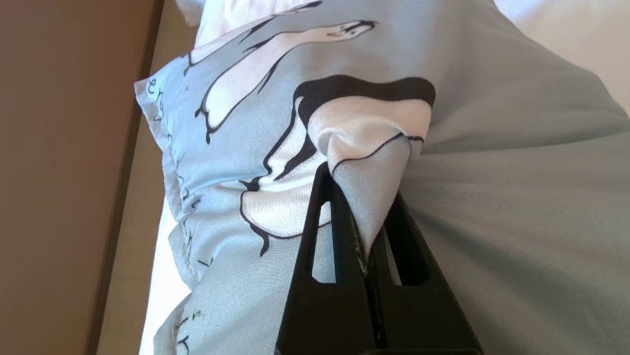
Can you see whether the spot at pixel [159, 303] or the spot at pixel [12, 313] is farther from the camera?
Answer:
the spot at pixel [12, 313]
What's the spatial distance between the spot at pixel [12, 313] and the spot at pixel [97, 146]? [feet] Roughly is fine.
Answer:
It comes to 2 feet.
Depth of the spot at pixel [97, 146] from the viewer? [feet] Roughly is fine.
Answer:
The depth is 5 feet.
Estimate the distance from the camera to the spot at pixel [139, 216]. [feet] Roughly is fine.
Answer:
Roughly 5 feet.
